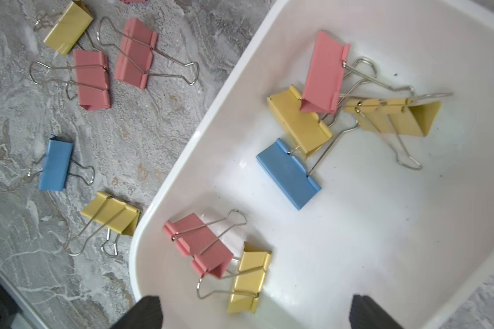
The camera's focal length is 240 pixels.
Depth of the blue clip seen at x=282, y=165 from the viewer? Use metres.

0.188 metres

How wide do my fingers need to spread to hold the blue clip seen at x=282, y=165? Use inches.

1.0 inches

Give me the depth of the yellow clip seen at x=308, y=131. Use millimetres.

175 millimetres

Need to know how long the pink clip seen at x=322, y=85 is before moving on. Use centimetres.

5.0 centimetres

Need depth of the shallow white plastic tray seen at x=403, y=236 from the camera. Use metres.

0.178 metres

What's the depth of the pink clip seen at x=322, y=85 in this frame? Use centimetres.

16.6 centimetres

